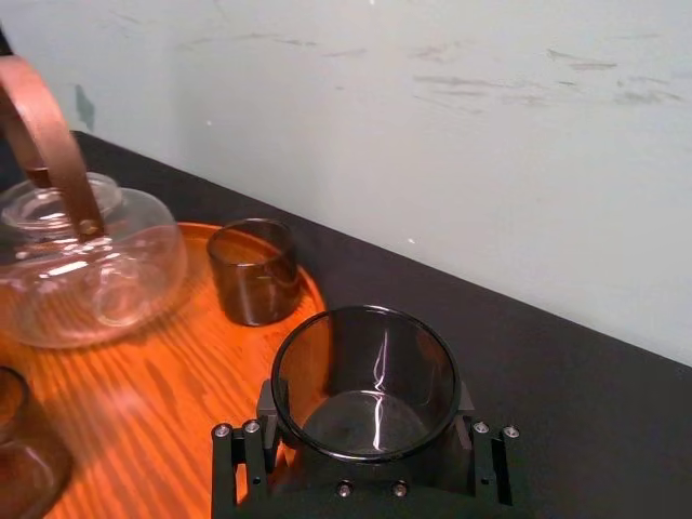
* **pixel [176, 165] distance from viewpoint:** 0.623m
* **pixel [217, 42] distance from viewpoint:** 0.461m
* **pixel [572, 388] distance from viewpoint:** 0.283m
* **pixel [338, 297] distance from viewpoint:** 0.366m
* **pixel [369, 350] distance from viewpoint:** 0.195m
